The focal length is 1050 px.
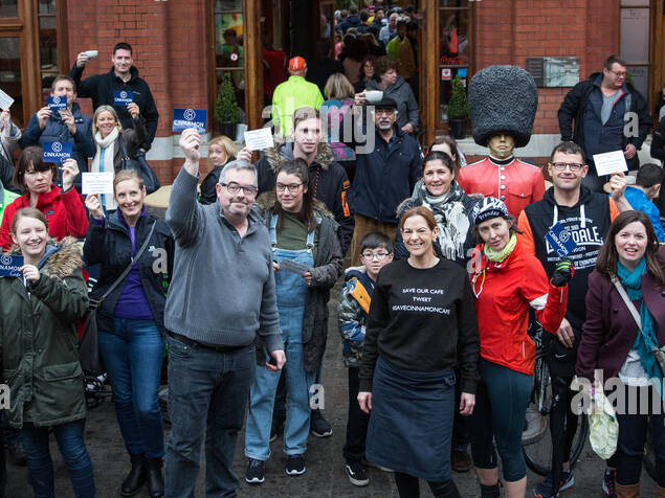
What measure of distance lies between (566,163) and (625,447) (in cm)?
169

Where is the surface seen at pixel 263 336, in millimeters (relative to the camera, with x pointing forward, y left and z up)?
(6195, 406, -509)

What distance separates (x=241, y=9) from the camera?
43.5 feet

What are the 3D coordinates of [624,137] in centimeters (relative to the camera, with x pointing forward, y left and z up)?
(1056, -294, 113)

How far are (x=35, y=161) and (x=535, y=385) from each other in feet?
12.2

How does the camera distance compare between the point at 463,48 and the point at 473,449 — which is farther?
the point at 463,48

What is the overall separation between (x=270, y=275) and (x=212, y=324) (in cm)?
51

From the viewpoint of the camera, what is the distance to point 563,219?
6457 mm

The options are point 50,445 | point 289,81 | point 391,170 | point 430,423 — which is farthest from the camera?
point 289,81

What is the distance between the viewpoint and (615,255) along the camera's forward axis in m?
5.91

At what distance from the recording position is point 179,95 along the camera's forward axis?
1296 centimetres

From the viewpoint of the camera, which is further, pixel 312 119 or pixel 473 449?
pixel 312 119

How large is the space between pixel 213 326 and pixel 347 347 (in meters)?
1.37

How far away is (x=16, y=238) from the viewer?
5788mm

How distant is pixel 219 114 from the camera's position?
43.5 feet

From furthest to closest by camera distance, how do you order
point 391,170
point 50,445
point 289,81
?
point 289,81
point 391,170
point 50,445

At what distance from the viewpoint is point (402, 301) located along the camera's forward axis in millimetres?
5570

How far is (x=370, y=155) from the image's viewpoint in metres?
8.64

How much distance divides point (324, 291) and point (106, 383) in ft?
7.95

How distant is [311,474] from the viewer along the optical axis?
6.94 meters

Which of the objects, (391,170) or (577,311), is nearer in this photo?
(577,311)

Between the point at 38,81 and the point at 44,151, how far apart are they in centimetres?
666

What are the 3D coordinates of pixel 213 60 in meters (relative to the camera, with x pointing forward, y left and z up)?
(13.26, 1.53, 2.42)
